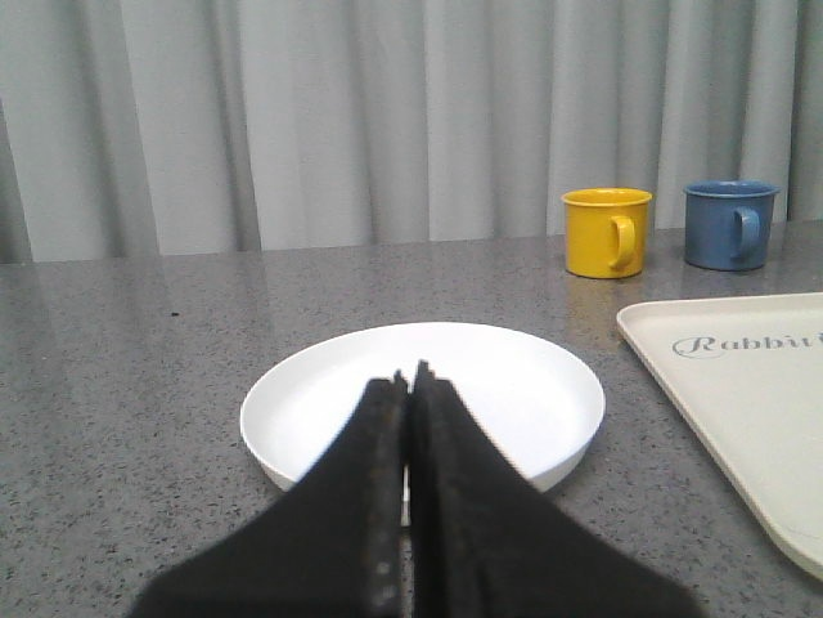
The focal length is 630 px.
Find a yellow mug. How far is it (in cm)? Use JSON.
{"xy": [605, 218], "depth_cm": 52.9}
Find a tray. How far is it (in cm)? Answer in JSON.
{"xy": [736, 361], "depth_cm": 37.7}
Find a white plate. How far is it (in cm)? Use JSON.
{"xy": [533, 395], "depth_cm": 35.4}
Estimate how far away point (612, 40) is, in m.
0.668
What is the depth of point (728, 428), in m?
0.308
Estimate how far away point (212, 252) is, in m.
0.737
